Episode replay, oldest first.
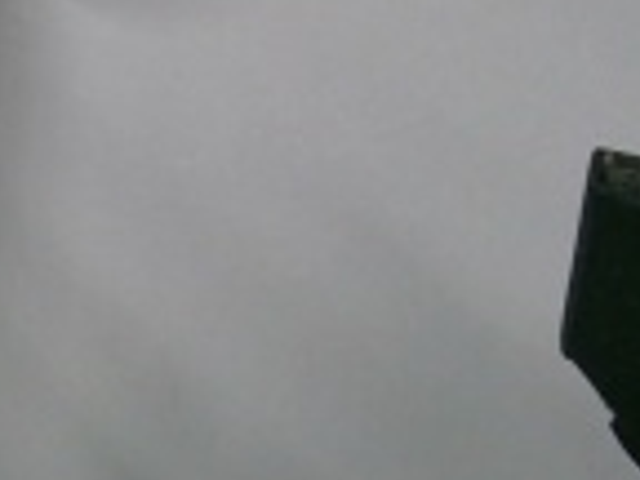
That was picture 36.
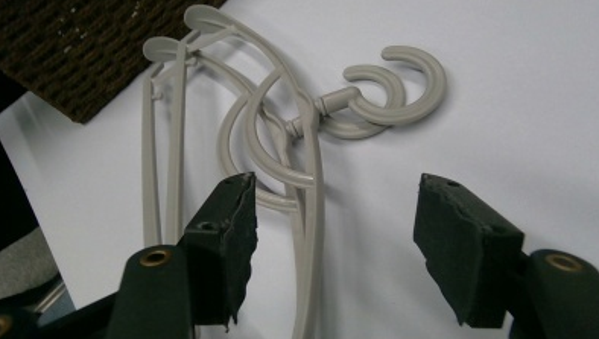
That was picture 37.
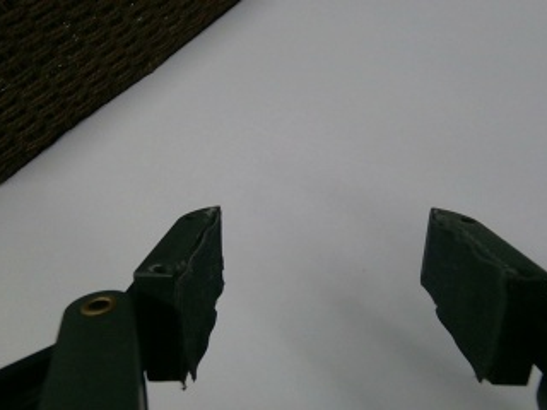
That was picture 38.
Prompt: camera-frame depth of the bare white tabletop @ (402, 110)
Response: 26.1 centimeters

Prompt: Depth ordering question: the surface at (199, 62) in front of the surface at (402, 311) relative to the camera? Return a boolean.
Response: False

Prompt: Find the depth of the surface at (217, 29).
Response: 42.2 centimeters

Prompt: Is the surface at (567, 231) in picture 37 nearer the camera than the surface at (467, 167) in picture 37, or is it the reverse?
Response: The surface at (567, 231) in picture 37

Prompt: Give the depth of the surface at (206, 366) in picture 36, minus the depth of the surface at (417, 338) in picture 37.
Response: 3.5 centimeters

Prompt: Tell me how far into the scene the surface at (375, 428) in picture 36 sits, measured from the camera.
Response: 17.9 centimeters

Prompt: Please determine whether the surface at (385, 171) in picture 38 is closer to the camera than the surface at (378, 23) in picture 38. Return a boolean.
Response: True

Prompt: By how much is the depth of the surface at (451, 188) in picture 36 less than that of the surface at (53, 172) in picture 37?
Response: 12.5 centimeters

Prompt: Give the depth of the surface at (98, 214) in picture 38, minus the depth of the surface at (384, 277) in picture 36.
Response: 9.9 centimeters

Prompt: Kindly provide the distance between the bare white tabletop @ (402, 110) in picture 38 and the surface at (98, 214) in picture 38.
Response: 24.3 centimeters

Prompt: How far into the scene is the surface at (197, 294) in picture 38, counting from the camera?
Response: 7.9 centimeters

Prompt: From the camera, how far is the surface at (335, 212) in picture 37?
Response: 19.5 centimeters

